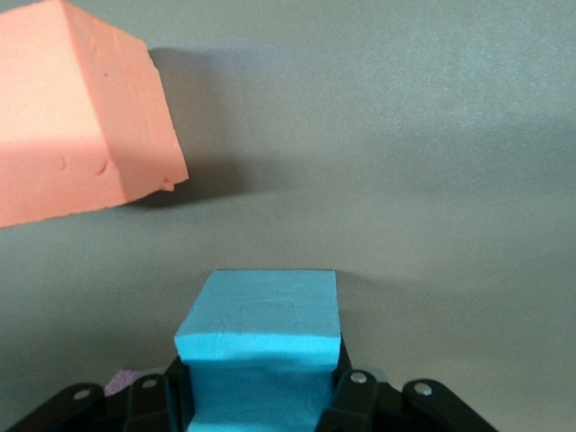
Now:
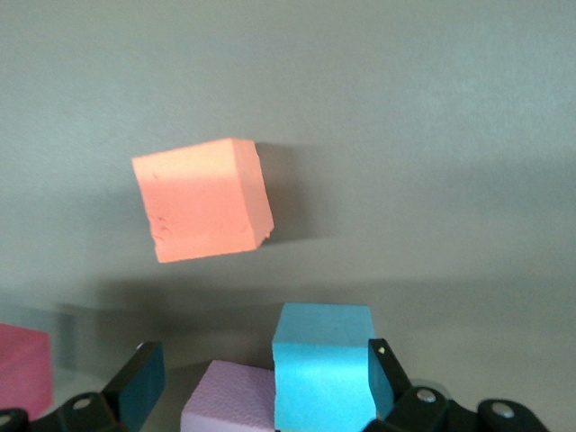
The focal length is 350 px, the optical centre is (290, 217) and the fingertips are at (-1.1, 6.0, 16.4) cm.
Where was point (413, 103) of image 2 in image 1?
out of view
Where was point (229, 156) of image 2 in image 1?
[58, 32]
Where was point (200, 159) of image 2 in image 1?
[7, 41]
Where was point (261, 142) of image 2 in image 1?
[160, 47]
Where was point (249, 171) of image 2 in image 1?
[127, 81]
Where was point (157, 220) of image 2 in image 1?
out of view
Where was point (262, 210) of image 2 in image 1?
[159, 148]
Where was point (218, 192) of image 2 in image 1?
[49, 103]
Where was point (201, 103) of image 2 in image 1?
out of view
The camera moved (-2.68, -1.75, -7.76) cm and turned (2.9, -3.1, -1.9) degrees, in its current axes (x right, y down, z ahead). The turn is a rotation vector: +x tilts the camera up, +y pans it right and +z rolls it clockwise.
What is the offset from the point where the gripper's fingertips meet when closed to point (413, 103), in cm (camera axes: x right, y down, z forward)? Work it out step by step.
In image 1: out of view, so can't triangulate
Depth by eye ≈ 21.9 cm
Right of the camera = (x − centre x) × depth ÷ focal length = (413 − 290) × 21.9 ÷ 350 = 7.7 cm
Down from the camera = (y − centre y) × depth ÷ focal length = (103 − 217) × 21.9 ÷ 350 = -7.1 cm
Offset = (right, down, depth) − fingertips = (7.7, -7.1, 21.9) − (-1.1, 6.0, 16.4) = (8.8, -13.1, 5.5) cm
Between the fingers? no
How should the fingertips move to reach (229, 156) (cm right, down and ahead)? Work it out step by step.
In image 1: (58, 32)
Lens distortion: small
Corrected for the turn = (58, 32) rotated by (-2.9, 3.1, 1.9) degrees = (95, 53)
Shift in x = 95 − 229 = -134 px
Pixels from centre = 95 − 290 = -195 px
Depth = (focal length × move right − pixels from centre × move ahead) ÷ shift = (350 × (-2.68) − (-195) × (-7.76)) ÷ (-134) = (-938 − 1513.2) ÷ (-134) = -2451.2 ÷ (-134) = 18.3 cm
Right of the camera = (x − centre x) × depth ÷ focal length = (229 − 290) × 18.3 ÷ 350 = -3.2 cm
Down from the camera = (y − centre y) × depth ÷ focal length = (156 − 217) × 18.3 ÷ 350 = -3.2 cm
Offset = (right, down, depth) − fingertips = (-3.2, -3.2, 18.3) − (-1.1, 6.0, 16.4) = (-2.1, -9.2, 1.9) cm
Between the fingers? no
